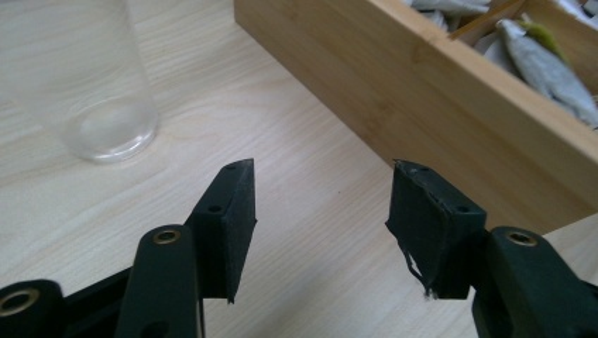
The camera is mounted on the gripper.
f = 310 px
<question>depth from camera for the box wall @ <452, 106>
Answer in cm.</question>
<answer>12.9 cm.</answer>
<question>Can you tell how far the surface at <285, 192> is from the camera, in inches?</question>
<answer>6.4 in.</answer>
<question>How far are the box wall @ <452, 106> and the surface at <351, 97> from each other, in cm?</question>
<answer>~6.0 cm</answer>
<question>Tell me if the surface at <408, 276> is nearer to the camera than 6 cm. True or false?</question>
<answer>false</answer>
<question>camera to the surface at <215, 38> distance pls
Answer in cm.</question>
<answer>It's about 22.2 cm away.</answer>
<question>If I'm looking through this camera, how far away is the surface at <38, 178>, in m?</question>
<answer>Its depth is about 0.152 m.</answer>
